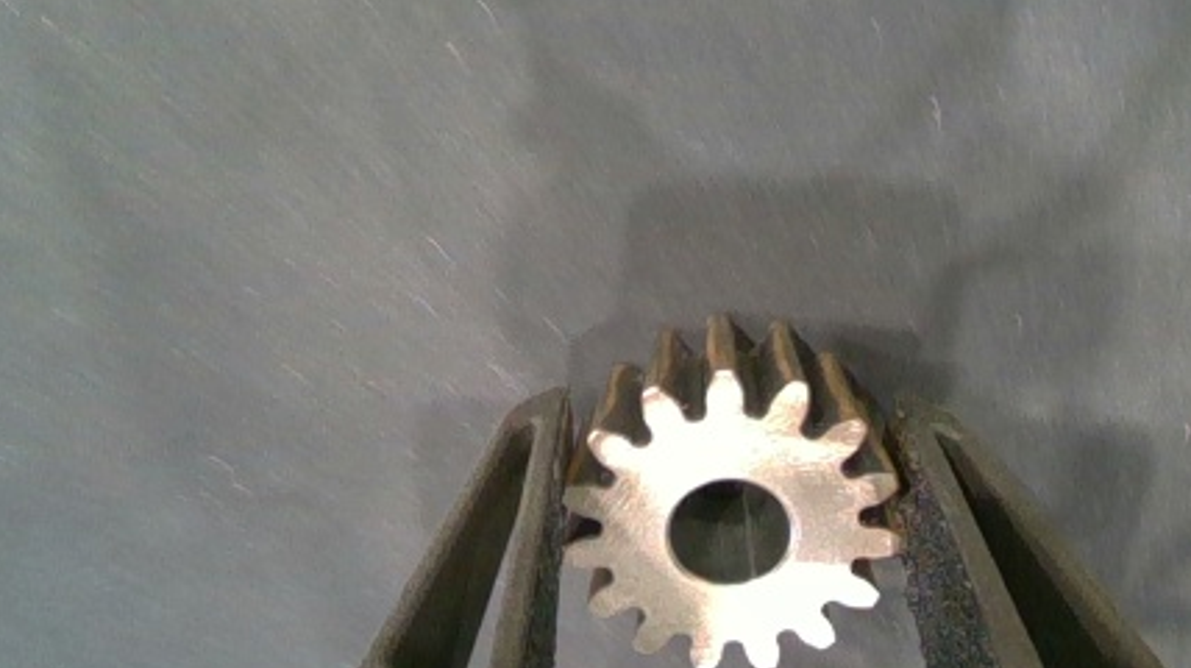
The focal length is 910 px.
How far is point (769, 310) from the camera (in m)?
0.123
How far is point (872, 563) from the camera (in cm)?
13.9
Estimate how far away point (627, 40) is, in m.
0.110
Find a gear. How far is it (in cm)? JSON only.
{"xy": [727, 468], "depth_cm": 11.4}
